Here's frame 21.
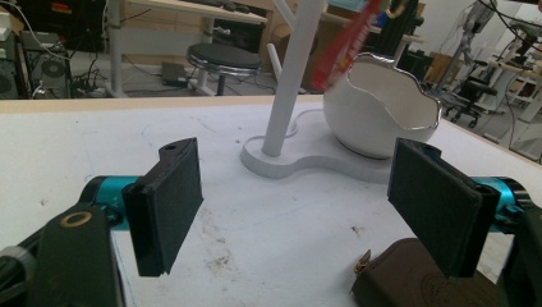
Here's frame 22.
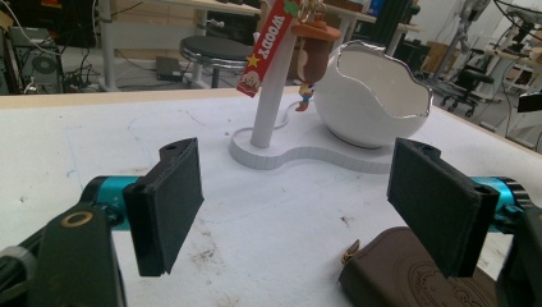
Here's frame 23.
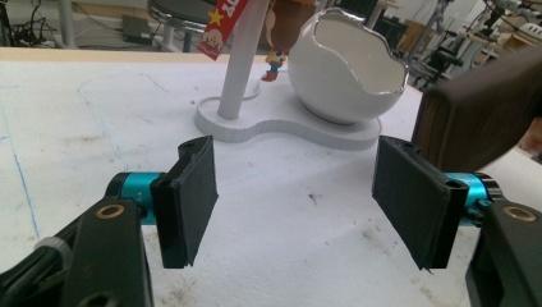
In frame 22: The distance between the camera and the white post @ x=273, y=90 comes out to 25.3 cm.
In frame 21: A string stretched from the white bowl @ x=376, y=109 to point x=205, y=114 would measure 20.9 cm.
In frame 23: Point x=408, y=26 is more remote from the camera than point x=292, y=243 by 334.0 cm.
